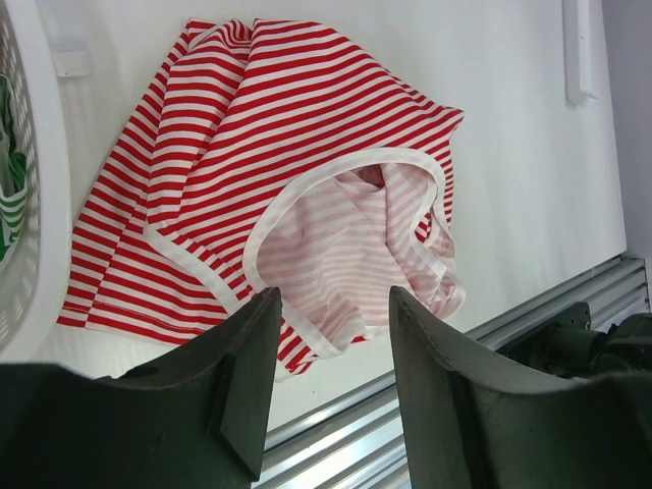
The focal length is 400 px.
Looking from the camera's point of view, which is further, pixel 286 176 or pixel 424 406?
pixel 286 176

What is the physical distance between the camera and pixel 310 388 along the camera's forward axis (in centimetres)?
35.0

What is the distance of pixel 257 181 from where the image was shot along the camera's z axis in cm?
27.7

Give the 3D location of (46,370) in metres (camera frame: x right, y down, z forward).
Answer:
(-0.026, 0.011, 0.035)

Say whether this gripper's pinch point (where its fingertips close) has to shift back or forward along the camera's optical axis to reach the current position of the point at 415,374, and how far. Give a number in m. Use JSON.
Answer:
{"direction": "back", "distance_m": 0.049}

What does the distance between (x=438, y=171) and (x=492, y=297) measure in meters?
0.22

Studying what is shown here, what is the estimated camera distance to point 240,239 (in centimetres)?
28.1

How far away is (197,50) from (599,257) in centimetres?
64.3

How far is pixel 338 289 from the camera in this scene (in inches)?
12.38

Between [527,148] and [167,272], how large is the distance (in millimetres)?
464

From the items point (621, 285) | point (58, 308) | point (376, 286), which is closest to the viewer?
point (58, 308)

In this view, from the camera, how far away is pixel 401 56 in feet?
1.32

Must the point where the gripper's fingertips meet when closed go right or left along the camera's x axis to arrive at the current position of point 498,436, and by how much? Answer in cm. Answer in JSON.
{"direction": "right", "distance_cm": 2.2}

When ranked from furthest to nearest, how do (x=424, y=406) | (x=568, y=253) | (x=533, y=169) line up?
(x=568, y=253)
(x=533, y=169)
(x=424, y=406)

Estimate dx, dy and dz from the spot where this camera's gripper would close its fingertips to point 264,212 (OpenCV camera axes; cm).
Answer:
(-4.8, -4.2, 13.2)

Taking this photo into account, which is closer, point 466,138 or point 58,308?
point 58,308

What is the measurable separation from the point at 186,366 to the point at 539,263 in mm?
551

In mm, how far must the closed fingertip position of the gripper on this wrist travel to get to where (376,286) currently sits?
190

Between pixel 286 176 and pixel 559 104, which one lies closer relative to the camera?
pixel 286 176

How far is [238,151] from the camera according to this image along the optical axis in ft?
0.87

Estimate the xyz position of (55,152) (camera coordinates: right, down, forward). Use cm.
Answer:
(-12.7, -4.3, 18.2)

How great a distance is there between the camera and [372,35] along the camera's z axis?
1.252 feet

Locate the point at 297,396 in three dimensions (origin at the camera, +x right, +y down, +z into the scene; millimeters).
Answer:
(-29, 131, 344)

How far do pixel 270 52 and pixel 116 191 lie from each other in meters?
0.14

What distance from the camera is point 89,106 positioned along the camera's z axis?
260 mm

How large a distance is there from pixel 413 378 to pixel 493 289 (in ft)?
1.37

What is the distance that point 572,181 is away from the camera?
1.888 ft
